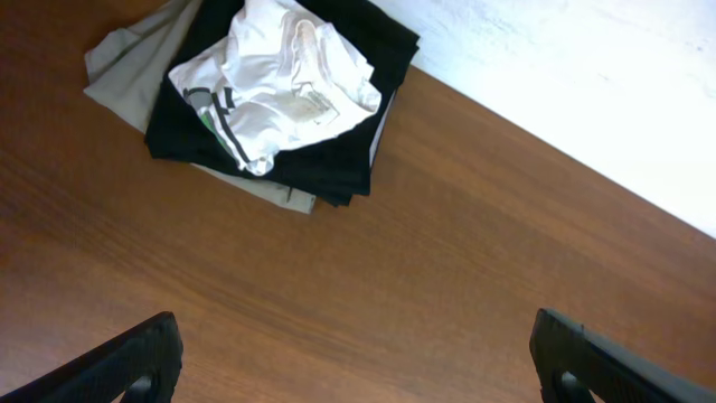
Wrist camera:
Could you check if the beige garment near x=112, y=56 is closer to the camera than 40 inches?
yes
Could you check if pixel x=243, y=324 is closer to the camera than 30 inches?
yes
Could you check if pixel x=354, y=316 is closer to the camera than 11 inches?
no
Could you check if pixel x=84, y=386 is closer to the camera than 5.6 inches?
yes
